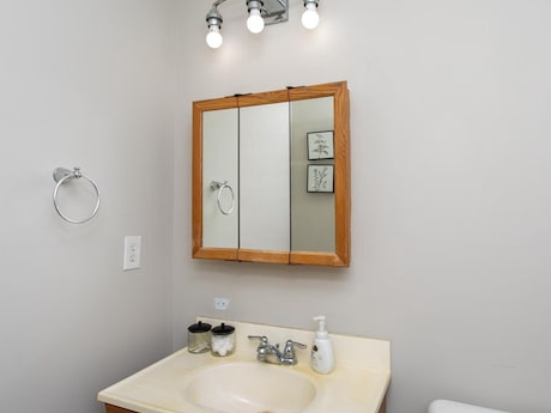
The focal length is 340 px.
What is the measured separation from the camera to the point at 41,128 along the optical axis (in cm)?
109

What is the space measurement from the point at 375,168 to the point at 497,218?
1.38 feet

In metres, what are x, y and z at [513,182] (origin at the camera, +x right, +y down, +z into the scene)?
(0.73, -0.07, 1.01)

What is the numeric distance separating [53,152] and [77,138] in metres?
0.10

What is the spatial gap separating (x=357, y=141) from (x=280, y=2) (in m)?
0.61

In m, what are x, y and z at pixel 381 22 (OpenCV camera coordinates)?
(0.37, -0.64, 1.21)

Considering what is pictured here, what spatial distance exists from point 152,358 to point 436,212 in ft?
4.15

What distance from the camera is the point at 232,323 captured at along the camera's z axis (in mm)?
1423

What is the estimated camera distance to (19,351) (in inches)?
39.9

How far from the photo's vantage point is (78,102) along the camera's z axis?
120 cm

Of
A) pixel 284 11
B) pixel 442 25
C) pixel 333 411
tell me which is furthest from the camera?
pixel 284 11

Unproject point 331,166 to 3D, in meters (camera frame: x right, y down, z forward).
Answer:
(0.20, -0.14, 1.22)

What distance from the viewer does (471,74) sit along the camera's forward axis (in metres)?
1.08

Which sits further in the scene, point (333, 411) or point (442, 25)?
point (442, 25)

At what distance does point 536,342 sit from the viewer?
0.97m

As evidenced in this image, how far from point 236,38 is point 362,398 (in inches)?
55.8

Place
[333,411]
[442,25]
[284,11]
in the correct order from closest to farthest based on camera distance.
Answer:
[333,411]
[442,25]
[284,11]

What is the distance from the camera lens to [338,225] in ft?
3.91

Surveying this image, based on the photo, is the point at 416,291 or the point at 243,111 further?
the point at 243,111

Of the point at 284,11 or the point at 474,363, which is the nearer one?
the point at 474,363

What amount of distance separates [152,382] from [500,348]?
1.12 m

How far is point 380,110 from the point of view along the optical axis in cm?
120

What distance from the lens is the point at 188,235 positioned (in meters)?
1.54
